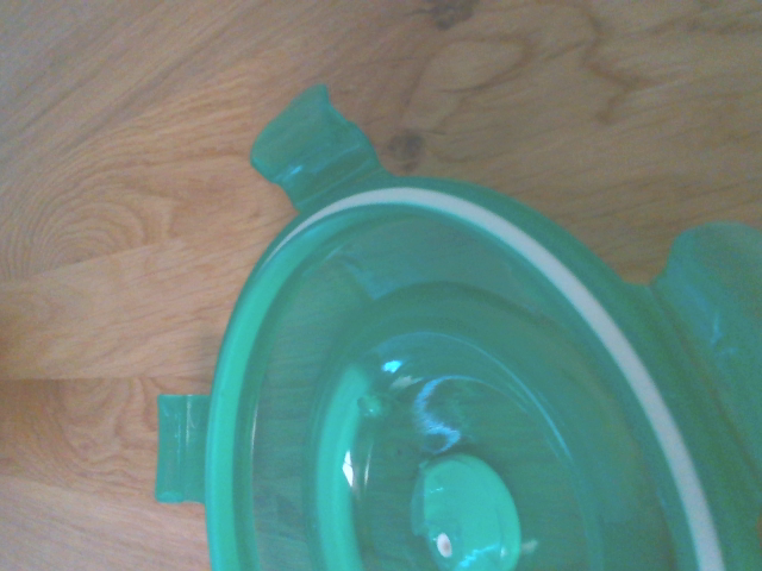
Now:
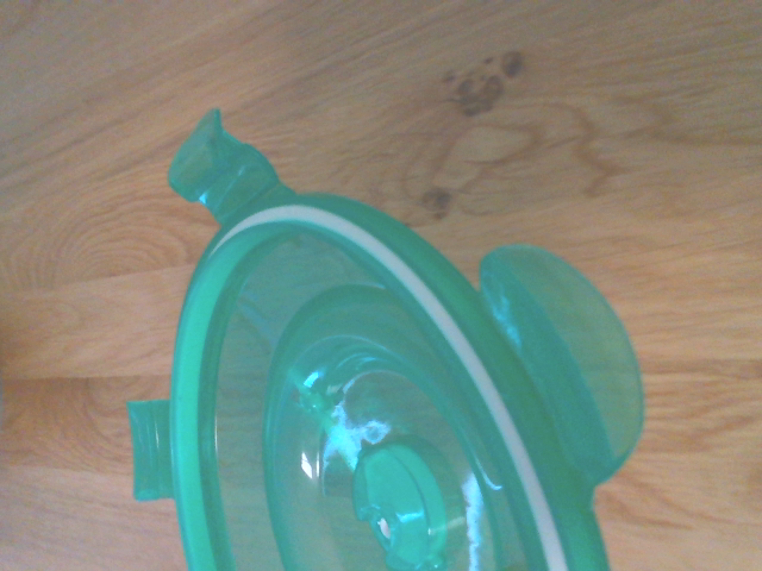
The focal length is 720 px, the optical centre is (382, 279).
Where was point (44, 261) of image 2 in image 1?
[19, 248]
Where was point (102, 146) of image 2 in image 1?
[67, 115]
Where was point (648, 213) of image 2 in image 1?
[687, 142]
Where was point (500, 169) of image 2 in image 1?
[483, 97]
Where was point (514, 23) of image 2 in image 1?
out of view
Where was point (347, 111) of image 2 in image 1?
[302, 40]
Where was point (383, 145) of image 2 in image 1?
[344, 80]
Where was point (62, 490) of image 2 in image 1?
[37, 504]
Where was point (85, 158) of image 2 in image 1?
[52, 130]
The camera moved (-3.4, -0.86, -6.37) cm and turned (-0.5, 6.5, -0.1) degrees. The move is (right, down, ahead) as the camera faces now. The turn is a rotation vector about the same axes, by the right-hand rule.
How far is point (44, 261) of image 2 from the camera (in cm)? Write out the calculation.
Same point in image 1: (19, 248)
Lens distortion: small
Without the rotation = (19, 248) rotated by (0.5, -6.5, 0.1) degrees = (-90, 239)
Shift in x = -90 − 44 = -134 px
Pixels from centre = -90 − 382 = -472 px
Depth = (focal length × move right − pixels from centre × move ahead) ÷ shift = (720 × (-3.4) − (-472) × (-6.37)) ÷ (-134) = (-2448 − 3006.64) ÷ (-134) = -5454.64 ÷ (-134) = 40.7 cm
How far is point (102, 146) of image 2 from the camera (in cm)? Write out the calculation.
Same point in image 1: (67, 115)
Lens distortion: small
Without the rotation = (67, 115) rotated by (0.5, -6.5, 0.1) degrees = (-36, 98)
Shift in x = -36 − 102 = -138 px
Pixels from centre = -36 − 382 = -418 px
Depth = (focal length × move right − pixels from centre × move ahead) ÷ shift = (720 × (-3.4) − (-418) × (-6.37)) ÷ (-138) = (-2448 − 2662.66) ÷ (-138) = -5110.66 ÷ (-138) = 37.0 cm
